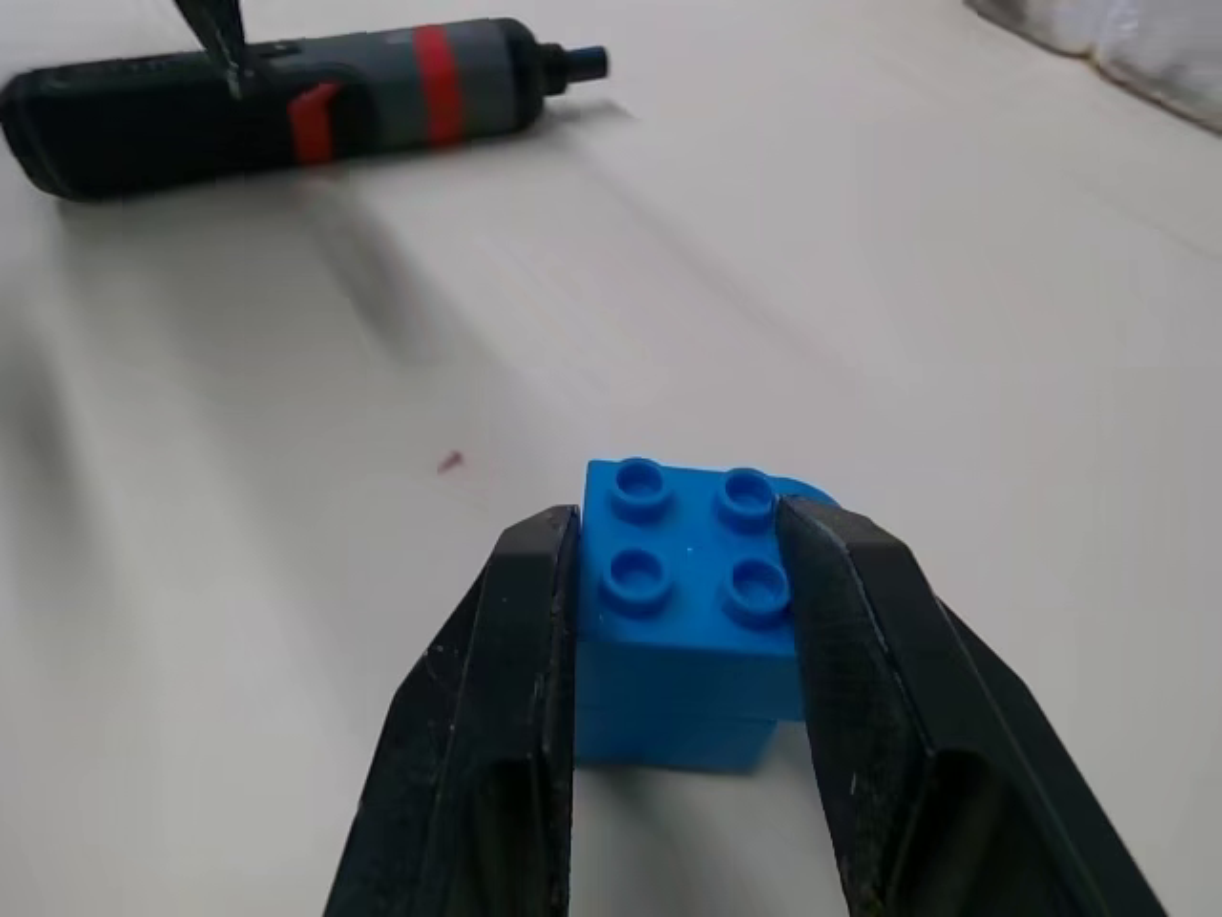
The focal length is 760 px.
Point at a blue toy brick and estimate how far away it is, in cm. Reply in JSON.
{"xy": [688, 602], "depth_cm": 9.5}
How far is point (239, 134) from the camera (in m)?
0.21
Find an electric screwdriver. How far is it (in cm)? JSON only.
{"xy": [289, 106], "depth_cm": 21.2}
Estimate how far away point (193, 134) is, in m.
0.21
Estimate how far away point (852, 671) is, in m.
0.07
